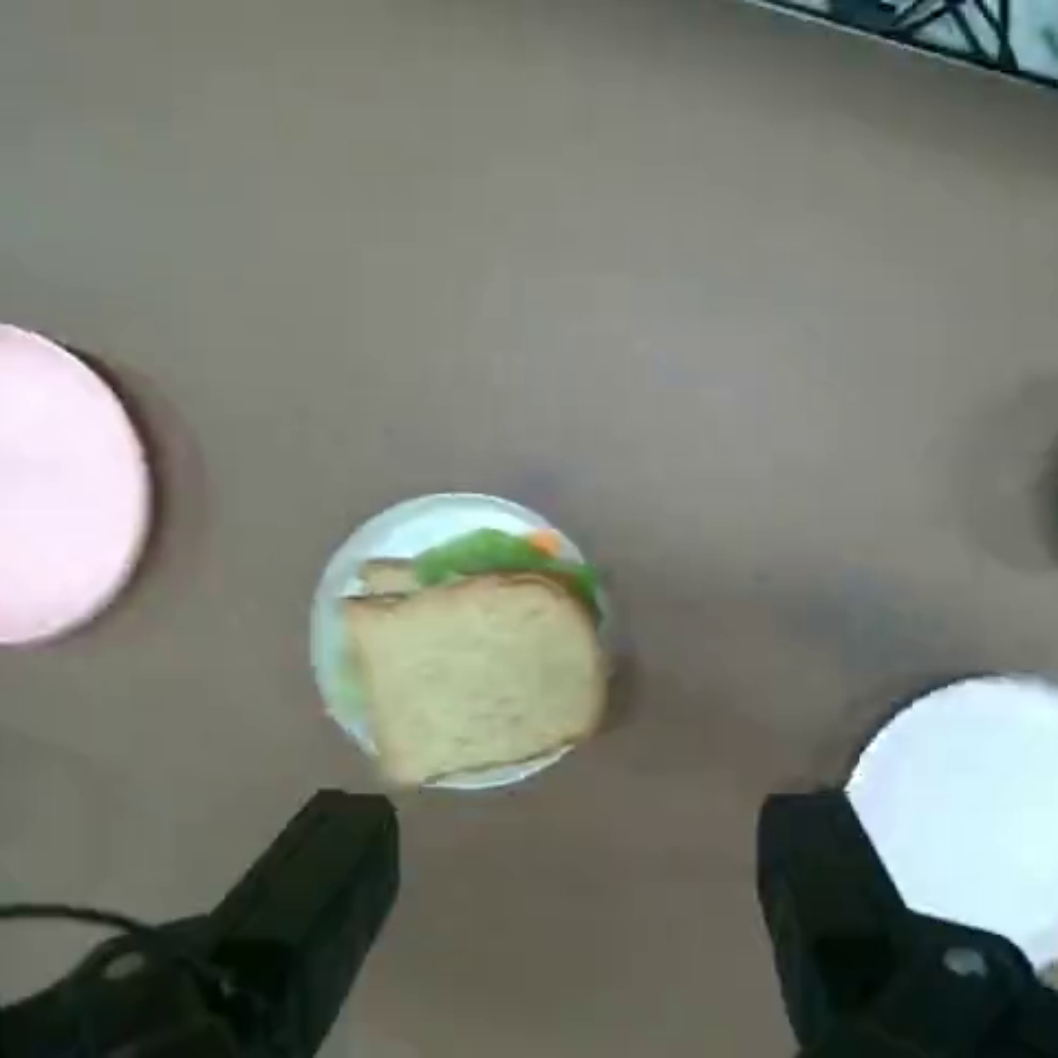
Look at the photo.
[INFO] estimated 3D distance, the top bread slice @ (481, 671) to the white plate @ (999, 794): 0.324 metres.
[INFO] width (the top bread slice @ (481, 671)): 0.134 metres.
